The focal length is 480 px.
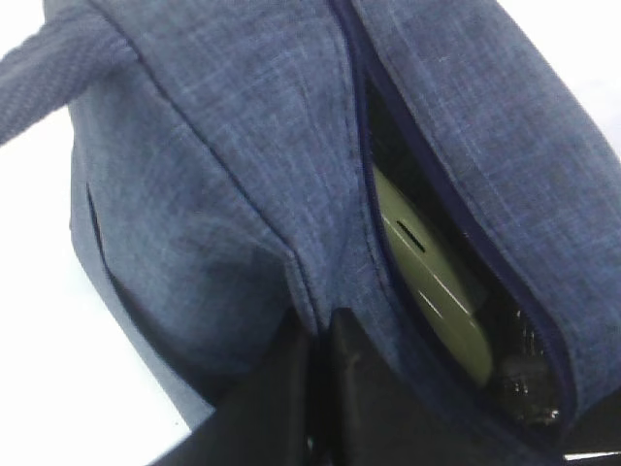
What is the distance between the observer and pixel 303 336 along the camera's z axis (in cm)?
9.9

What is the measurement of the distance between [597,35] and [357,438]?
1.900 ft

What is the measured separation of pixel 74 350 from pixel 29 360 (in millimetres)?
21

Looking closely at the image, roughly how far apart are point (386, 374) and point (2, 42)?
0.37 metres

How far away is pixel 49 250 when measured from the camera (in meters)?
0.28

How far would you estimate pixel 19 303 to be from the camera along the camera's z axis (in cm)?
26.4

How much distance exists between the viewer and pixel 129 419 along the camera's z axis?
0.25 m

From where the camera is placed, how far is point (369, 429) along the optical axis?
2.72 inches

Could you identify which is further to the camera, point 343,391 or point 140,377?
point 140,377

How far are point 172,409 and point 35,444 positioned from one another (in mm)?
66

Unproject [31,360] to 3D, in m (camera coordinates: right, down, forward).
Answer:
(-0.146, 0.076, 0.253)

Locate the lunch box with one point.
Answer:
(431,282)

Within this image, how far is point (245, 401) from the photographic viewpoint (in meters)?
0.08

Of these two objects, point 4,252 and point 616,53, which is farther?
point 616,53

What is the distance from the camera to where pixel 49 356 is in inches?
10.10

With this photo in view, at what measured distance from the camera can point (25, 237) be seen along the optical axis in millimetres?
280

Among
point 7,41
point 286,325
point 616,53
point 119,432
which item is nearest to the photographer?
point 286,325

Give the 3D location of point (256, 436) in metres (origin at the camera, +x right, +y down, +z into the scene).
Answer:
(-0.008, 0.031, 0.067)
